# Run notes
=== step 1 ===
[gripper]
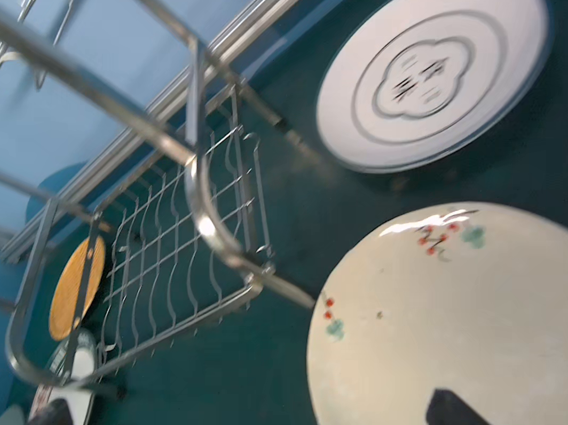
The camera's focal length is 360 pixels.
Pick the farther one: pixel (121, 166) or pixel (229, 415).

pixel (121, 166)

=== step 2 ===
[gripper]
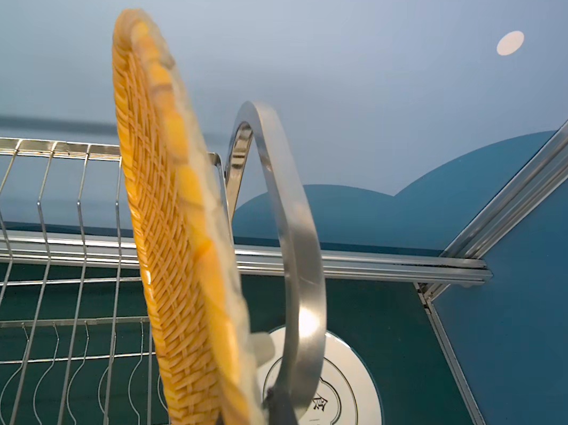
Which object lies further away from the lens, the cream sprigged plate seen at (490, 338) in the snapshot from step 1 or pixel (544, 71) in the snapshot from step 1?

pixel (544, 71) in the snapshot from step 1

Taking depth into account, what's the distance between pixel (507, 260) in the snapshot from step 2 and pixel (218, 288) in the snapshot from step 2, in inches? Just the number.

25.0

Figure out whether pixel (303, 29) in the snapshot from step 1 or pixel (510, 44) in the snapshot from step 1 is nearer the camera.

pixel (510, 44) in the snapshot from step 1

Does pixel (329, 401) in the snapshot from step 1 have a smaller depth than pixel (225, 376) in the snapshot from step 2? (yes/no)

no

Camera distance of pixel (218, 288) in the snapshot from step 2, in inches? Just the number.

2.7

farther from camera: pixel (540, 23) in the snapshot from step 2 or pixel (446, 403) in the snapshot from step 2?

pixel (446, 403) in the snapshot from step 2

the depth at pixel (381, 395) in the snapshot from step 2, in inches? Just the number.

21.7

